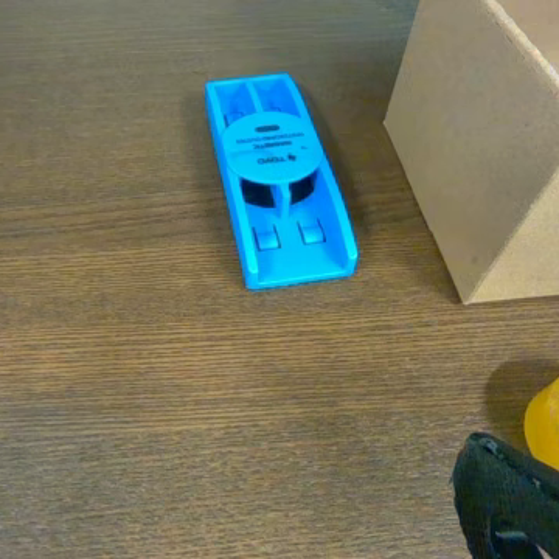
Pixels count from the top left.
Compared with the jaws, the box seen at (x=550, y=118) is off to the right.
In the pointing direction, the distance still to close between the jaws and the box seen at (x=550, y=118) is 10.2 cm.
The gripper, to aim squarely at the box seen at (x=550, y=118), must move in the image up.
